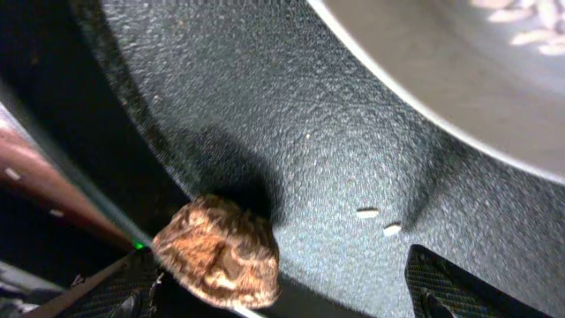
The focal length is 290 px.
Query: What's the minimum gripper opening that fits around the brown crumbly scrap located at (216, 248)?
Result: 4.2 centimeters
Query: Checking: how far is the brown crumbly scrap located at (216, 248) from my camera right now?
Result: 9.8 centimeters
